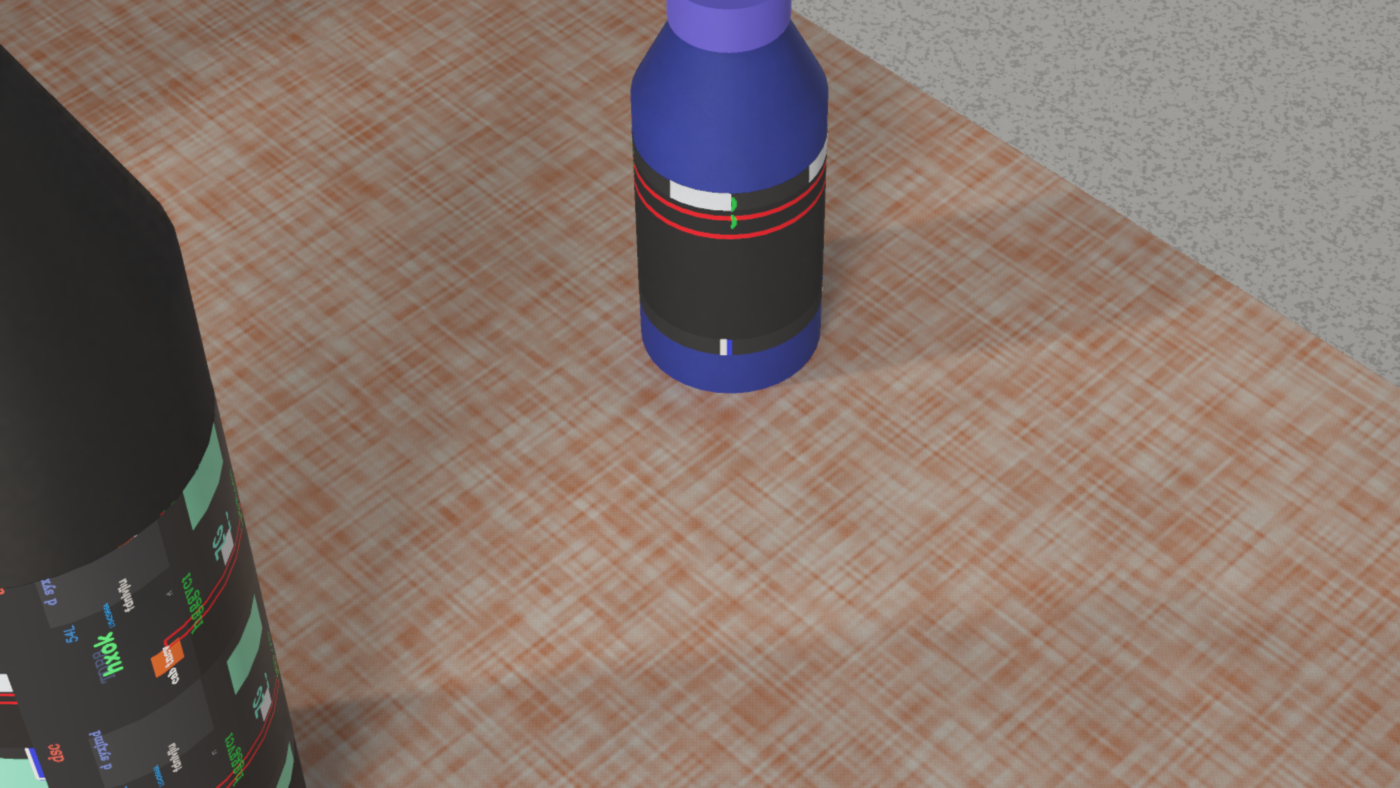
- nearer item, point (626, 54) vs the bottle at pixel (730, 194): bottle at pixel (730, 194)
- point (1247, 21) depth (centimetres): 214.1
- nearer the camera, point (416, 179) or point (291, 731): point (291, 731)
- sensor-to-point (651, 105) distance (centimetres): 60.6
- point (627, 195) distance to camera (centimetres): 71.6
